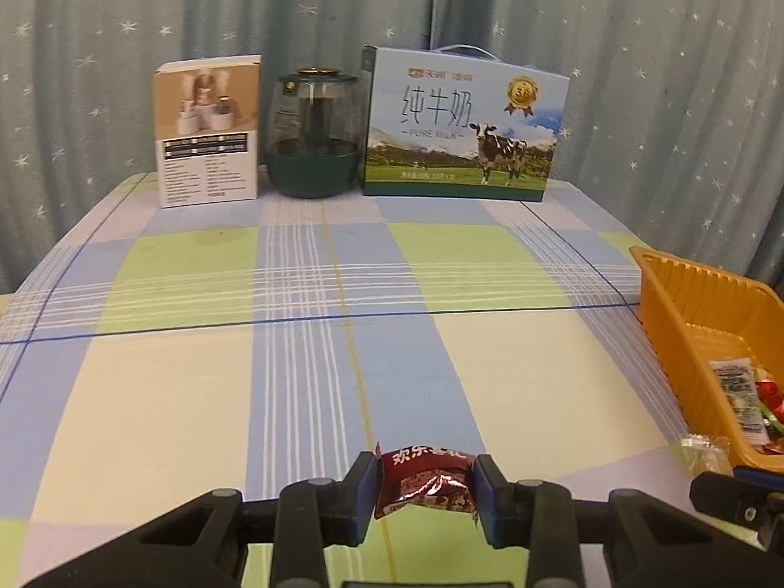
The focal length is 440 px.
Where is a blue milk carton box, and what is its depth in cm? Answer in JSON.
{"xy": [453, 125], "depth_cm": 52.0}
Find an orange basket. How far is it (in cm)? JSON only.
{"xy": [699, 314], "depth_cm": 42.0}
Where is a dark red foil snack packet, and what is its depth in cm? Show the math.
Position in the image: (430, 477)
Endpoints: (423, 446), (424, 506)
Size in pixels = sqrt((424 - 423)**2 + (506 - 446)**2) = 60 px
True size ~ 2.1 cm
Distance from the camera = focal length * true size / size in pixels = 440 * 2.1 / 60 = 15.4 cm
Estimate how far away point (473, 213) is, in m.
0.553
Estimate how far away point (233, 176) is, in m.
0.483
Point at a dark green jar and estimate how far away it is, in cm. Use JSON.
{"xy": [312, 155], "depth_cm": 49.1}
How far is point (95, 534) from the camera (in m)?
0.179
